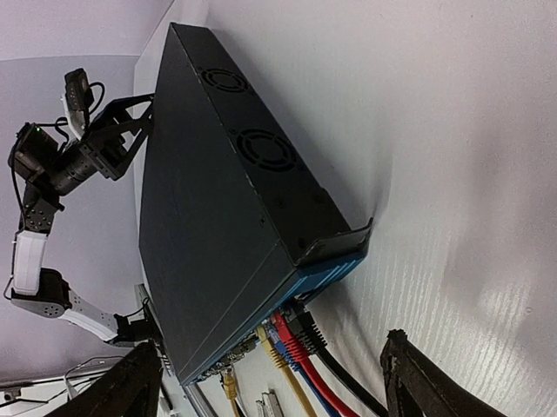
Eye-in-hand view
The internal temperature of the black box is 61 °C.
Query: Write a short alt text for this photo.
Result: Black box with colourful cables, near a robot arm
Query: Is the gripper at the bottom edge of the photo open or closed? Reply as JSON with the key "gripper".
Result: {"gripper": "open"}
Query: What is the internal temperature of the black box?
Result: The internal temperature of the black box is 61 °C.
Query: Should the jaws be shifted right to match up with the plugs seen at (291, 334)? Yes or no?
Result: Yes.
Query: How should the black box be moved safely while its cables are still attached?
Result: Lift gently, without straining the cables
Query: How far is the plugs seen at (291, 334) from me, looking through this camera? Reply in plain English.
Result: 15.6 cm from the camera.
